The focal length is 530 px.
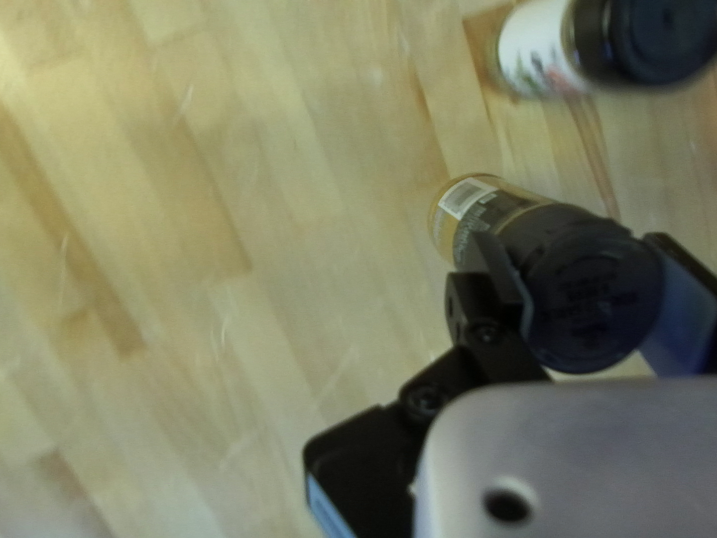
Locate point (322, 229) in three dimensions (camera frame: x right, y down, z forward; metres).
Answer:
(-0.019, -0.021, 0.273)

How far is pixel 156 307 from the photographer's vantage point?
0.28m

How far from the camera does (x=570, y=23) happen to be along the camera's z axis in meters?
0.17

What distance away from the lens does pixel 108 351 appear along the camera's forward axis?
0.917 feet

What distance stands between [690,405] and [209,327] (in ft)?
0.80

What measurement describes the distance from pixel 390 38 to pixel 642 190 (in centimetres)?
16.1

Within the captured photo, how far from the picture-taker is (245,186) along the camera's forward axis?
26.1 centimetres

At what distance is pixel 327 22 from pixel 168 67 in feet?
0.25

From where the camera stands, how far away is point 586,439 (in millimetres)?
71

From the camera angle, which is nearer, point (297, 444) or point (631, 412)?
point (631, 412)

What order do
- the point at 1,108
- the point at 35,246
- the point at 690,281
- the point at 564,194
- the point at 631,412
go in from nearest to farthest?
1. the point at 631,412
2. the point at 690,281
3. the point at 1,108
4. the point at 35,246
5. the point at 564,194

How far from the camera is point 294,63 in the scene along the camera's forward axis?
247 millimetres

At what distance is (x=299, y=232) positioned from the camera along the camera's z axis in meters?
0.27

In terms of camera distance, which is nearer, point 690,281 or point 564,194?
point 690,281

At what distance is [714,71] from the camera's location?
0.27 metres

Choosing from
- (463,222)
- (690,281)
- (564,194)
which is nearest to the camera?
(690,281)

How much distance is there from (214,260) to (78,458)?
140 millimetres

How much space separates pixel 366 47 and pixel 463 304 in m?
0.17

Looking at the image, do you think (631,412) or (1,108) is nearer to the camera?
(631,412)

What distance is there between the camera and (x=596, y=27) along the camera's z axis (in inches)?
6.32

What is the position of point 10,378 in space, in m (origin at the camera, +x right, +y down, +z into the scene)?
(-0.183, 0.057, 0.278)

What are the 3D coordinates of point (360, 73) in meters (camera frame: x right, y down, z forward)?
(0.001, -0.095, 0.251)
